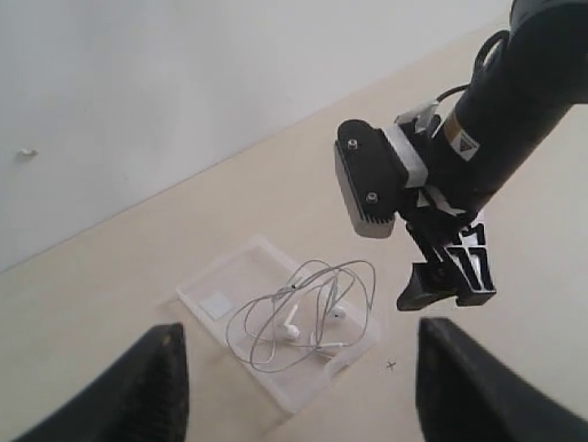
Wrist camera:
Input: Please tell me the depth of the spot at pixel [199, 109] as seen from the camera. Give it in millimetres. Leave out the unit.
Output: 699
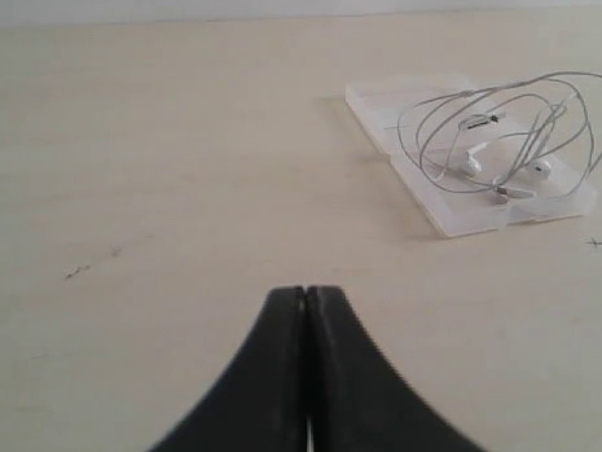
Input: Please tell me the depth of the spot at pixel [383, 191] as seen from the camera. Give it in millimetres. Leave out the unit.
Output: 442
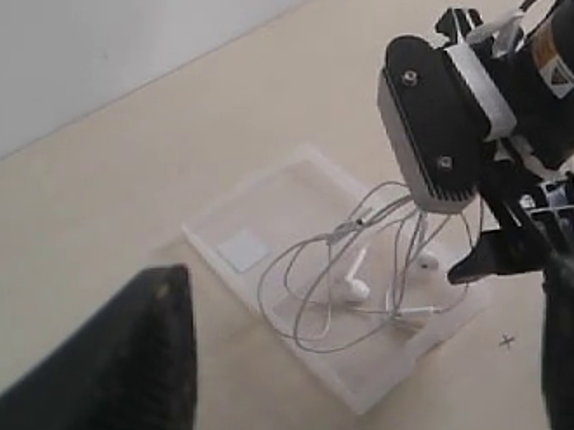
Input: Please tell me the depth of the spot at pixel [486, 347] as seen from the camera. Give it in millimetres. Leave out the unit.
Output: 503
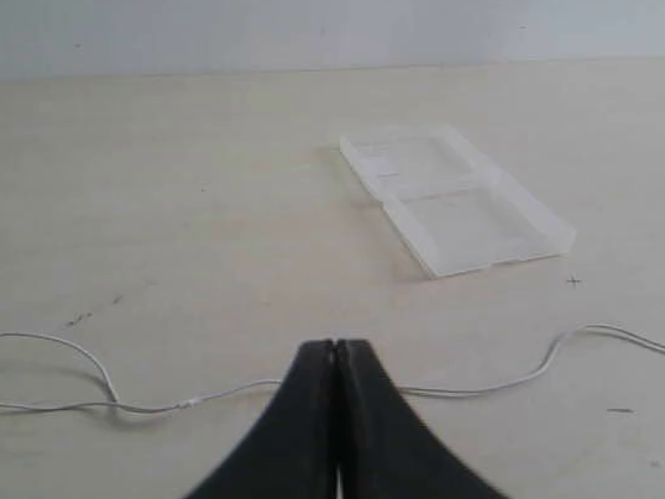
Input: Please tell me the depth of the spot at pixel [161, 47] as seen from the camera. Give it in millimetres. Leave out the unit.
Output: 617
